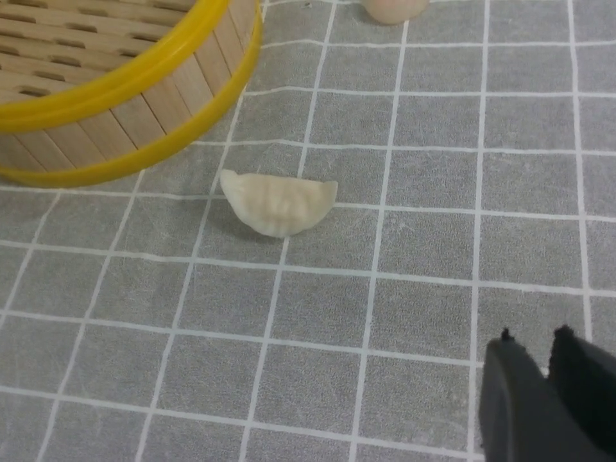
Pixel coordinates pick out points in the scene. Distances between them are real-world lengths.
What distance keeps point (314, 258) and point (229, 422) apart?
0.092 m

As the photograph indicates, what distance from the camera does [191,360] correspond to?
286 mm

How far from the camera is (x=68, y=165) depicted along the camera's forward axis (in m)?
0.334

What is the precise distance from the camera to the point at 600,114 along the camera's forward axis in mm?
319

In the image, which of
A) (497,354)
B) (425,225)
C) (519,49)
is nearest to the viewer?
(497,354)

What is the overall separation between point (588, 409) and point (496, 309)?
0.623 ft

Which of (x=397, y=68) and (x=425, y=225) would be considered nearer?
(x=425, y=225)

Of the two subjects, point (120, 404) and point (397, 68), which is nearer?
point (120, 404)

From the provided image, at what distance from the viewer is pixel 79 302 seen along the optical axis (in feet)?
1.028

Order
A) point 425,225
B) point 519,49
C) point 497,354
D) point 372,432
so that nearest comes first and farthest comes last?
point 497,354
point 372,432
point 425,225
point 519,49

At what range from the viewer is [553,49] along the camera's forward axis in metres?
0.346

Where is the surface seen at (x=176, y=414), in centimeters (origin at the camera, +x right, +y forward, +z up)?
(-6.2, 27.4, -8.7)

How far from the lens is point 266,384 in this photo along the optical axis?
0.900 ft

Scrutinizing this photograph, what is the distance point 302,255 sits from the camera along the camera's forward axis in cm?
30.5

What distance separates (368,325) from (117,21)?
0.809 ft

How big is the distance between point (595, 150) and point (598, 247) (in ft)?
0.190

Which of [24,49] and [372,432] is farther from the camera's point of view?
[24,49]

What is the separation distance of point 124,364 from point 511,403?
24.1 centimetres

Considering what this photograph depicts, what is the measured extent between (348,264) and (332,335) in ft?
0.128

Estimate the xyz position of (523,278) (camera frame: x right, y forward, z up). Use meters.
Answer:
(0.103, 0.279, -0.023)

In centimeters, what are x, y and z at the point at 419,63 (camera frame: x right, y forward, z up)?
(6.8, 35.8, 10.2)

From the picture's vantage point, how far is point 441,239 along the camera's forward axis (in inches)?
11.67

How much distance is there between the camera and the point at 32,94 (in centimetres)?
36.9
